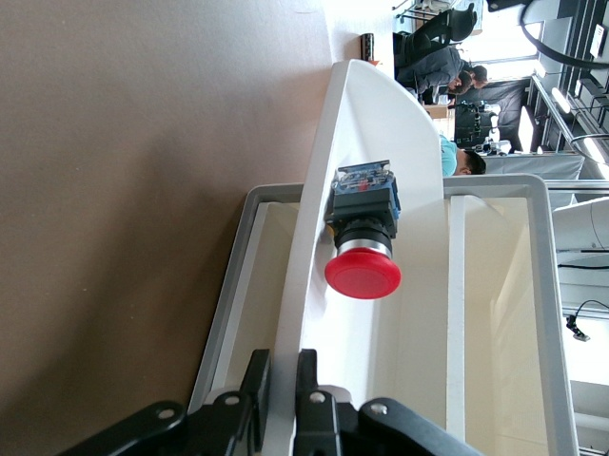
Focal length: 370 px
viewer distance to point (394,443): 9.7 centimetres.
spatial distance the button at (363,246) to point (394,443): 10.8 centimetres.
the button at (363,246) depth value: 19.4 centimetres.
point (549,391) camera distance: 25.0 centimetres.
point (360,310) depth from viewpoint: 29.3 centimetres.
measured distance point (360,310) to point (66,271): 20.4 centimetres.
